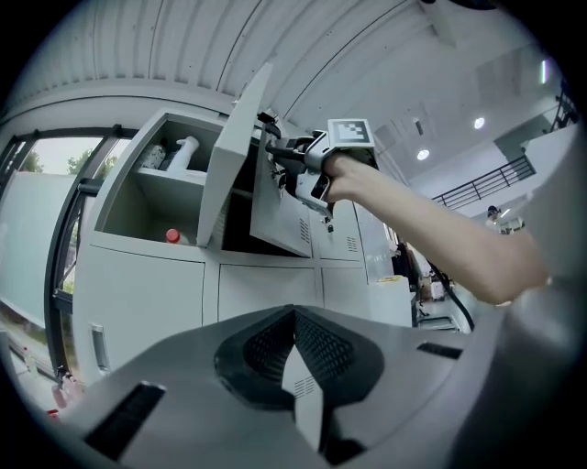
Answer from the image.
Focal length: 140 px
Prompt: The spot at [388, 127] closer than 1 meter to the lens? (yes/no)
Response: no

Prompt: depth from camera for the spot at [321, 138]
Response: 0.181 meters

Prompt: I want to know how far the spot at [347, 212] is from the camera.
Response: 0.631 meters

